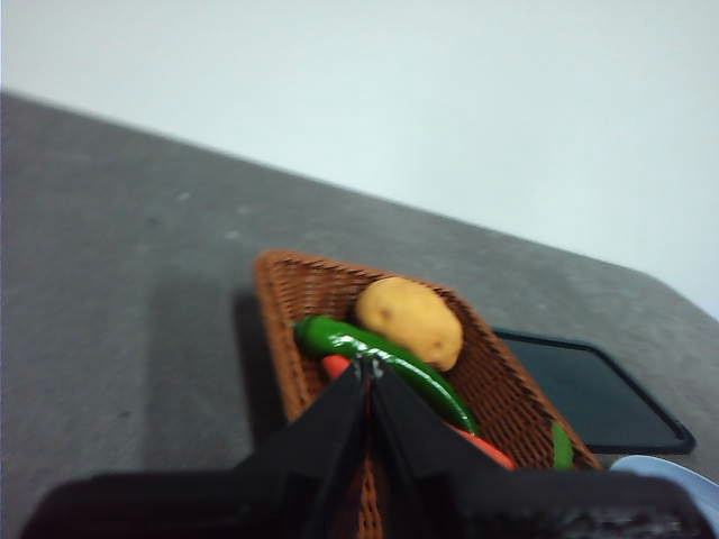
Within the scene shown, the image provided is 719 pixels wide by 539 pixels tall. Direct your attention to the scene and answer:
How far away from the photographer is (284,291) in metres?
0.383

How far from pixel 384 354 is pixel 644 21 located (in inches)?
30.12

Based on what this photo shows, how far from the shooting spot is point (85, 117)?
24.87 inches

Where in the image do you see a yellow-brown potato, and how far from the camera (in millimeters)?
(410, 321), 373 millimeters

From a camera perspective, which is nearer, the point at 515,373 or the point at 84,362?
the point at 84,362

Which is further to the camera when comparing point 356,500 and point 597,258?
point 597,258

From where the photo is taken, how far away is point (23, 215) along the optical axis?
40.5cm

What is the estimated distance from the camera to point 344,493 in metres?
0.093

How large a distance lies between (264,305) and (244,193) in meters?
0.336

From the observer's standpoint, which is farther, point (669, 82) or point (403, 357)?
point (669, 82)

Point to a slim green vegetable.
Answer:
(382, 362)

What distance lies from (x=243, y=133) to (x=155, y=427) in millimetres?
528

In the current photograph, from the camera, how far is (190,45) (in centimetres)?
64.9

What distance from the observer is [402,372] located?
36.1 centimetres

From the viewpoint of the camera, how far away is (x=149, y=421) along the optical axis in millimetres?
285

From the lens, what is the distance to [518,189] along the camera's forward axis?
0.917 metres

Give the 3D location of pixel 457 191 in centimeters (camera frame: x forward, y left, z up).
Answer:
(88.4, -15.5, 13.7)

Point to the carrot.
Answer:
(487, 448)

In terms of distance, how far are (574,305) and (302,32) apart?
54.1cm

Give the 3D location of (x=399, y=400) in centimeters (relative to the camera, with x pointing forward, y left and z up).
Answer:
(10.4, -0.6, -2.7)
